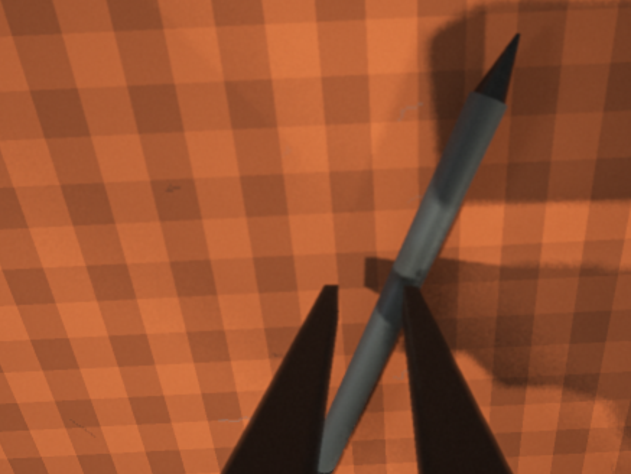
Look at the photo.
Prompt: Range to the pen located at [418, 253], in cm? Number only.
Response: 8.5

Prompt: Range to pixel [487, 335], in cm? Number only.
Response: 10.1

Prompt: Range to pixel [71, 455], in cm? Number only.
Response: 13.6

Prompt: Range to pixel [139, 395], in cm? Number only.
Response: 12.3

Prompt: Range to pixel [513, 194], in cm? Number only.
Response: 8.4

Prompt: Range to pixel [546, 114], in cm? Number only.
Response: 7.6

Prompt: Of pixel [262, 55] and pixel [493, 373], which one is farther from the camera?
Response: pixel [493, 373]

Prompt: I want to know how far the pen located at [418, 253] is from pixel [139, 395]. I need it in cm. Number only.
Response: 9.4

